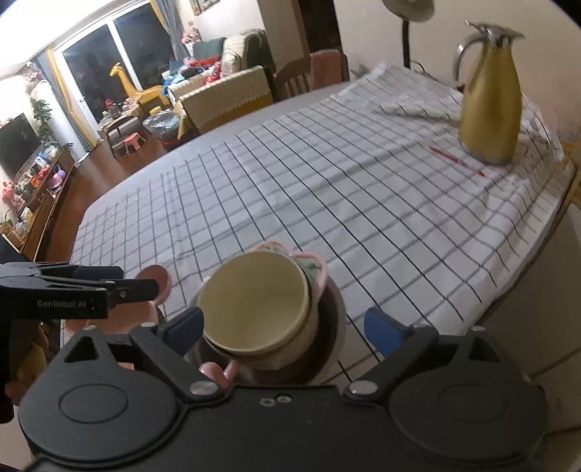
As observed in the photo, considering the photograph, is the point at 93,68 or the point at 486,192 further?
the point at 93,68

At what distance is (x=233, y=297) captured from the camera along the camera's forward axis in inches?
11.31

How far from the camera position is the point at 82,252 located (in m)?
0.545

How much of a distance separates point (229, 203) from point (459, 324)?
0.440 meters

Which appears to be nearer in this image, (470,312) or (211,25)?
(470,312)

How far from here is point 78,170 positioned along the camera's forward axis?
10.958 feet

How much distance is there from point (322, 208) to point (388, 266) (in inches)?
6.02

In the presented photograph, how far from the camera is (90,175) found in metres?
2.946

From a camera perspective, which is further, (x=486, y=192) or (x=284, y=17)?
(x=284, y=17)

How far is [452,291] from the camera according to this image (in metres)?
0.298

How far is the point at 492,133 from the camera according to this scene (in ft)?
1.249

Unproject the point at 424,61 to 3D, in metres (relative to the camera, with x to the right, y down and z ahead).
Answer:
(0.536, -0.722, 0.765)

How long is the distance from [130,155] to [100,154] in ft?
3.943

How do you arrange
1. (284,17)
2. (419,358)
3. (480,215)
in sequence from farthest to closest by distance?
(284,17) → (480,215) → (419,358)

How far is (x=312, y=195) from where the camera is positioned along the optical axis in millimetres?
472

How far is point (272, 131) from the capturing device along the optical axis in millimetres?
664

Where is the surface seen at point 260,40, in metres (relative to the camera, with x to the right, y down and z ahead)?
(-0.215, -1.720, 1.763)

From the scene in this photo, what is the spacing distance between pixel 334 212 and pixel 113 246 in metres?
0.482

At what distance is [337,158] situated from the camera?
0.527 meters

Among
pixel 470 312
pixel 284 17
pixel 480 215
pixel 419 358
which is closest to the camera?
pixel 419 358

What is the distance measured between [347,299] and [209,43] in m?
3.675

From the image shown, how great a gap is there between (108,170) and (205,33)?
255.9 cm

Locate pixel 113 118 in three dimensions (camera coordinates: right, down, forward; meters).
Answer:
(-2.307, -1.722, 2.767)
